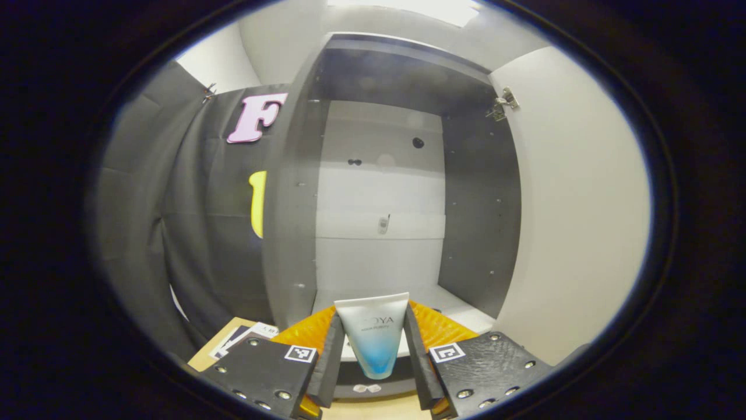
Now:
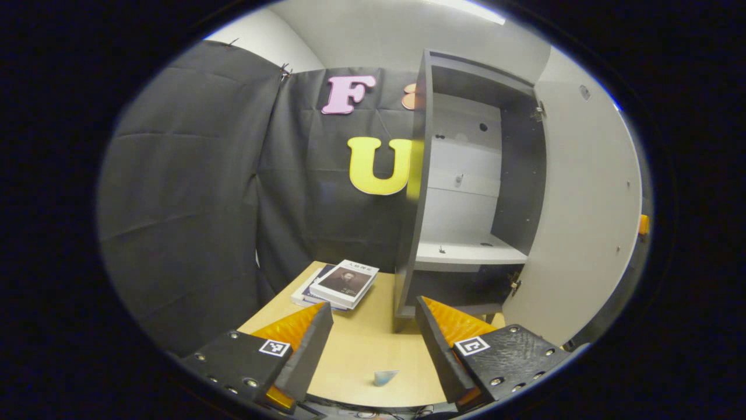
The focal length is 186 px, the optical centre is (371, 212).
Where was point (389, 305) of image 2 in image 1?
hidden
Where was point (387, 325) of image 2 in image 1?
hidden
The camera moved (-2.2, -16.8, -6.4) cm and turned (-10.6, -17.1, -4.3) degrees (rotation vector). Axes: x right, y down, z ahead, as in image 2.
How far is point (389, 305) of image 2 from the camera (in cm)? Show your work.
In image 1: hidden, so can't triangulate
Depth ≈ 65.1 cm
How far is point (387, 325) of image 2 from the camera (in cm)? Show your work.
In image 1: hidden, so can't triangulate
Depth ≈ 53.6 cm
